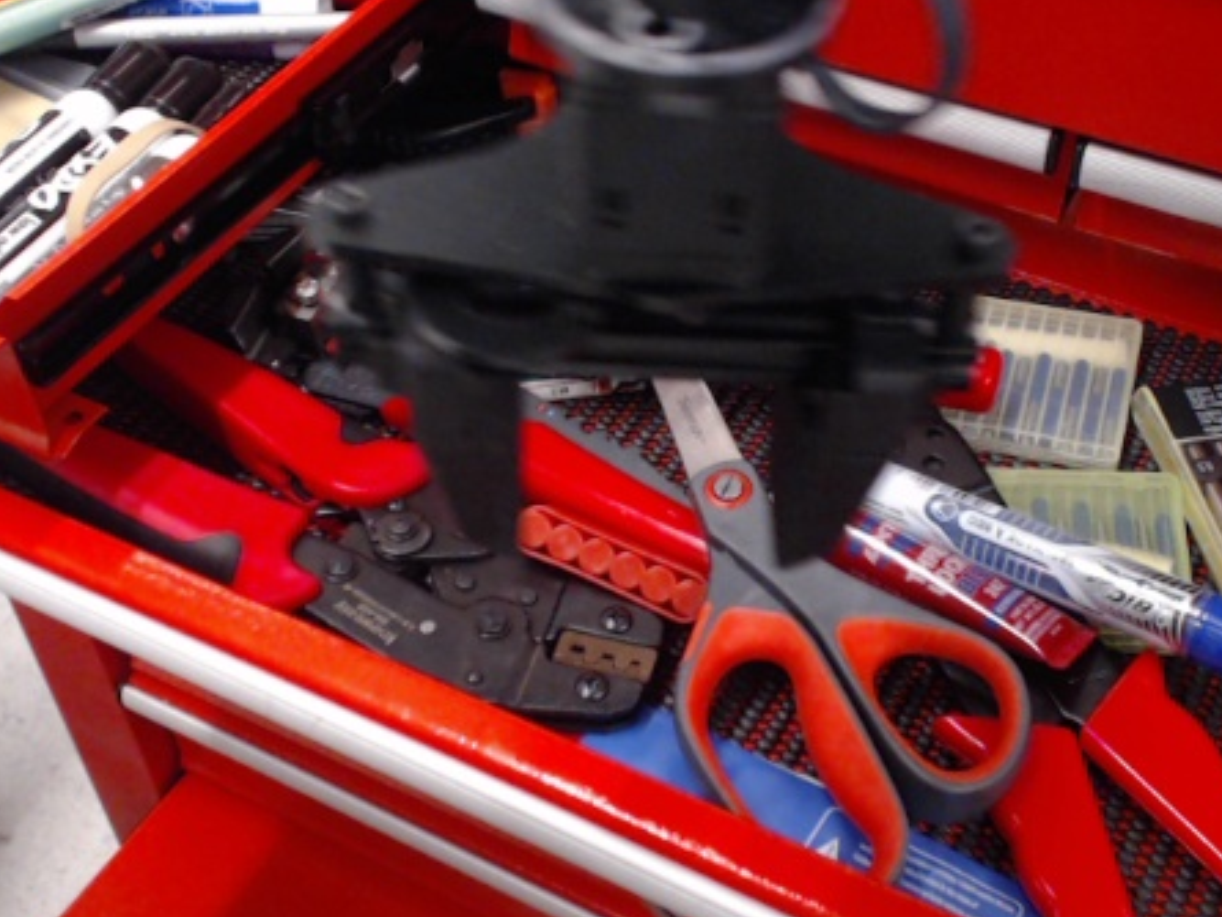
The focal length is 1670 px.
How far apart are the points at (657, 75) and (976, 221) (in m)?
0.069
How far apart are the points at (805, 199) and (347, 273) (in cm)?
6.7
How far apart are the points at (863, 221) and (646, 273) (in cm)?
3.5
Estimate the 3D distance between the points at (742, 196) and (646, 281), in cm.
2.1
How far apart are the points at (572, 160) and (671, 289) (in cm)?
2.6
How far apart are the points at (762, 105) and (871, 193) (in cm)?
4.3
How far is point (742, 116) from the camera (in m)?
0.208
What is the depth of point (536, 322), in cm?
24.9
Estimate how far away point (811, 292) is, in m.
0.235
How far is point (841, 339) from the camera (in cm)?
25.2
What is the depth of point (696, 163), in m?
0.214
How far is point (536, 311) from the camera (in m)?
0.250
